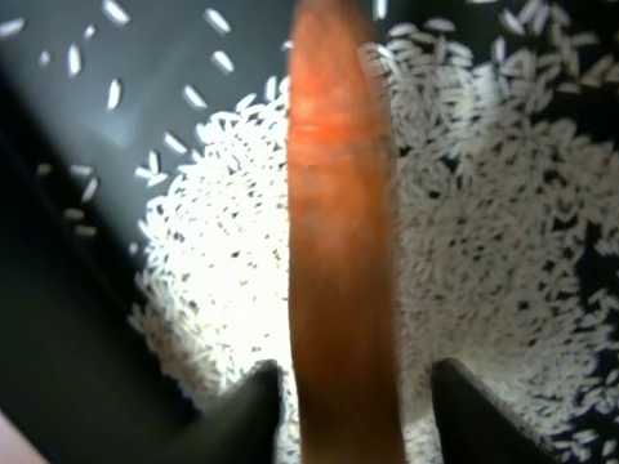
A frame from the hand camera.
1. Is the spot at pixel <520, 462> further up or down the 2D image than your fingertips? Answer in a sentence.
In the 2D image, the spot at pixel <520, 462> appears further down.
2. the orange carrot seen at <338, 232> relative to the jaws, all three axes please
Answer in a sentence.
I can touch the orange carrot seen at <338, 232> with my fingertips by moving 0.1 in left, 1.2 in up and 0.5 in forward.
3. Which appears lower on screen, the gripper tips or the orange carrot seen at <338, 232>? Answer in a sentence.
The gripper tips are lower in the picture.
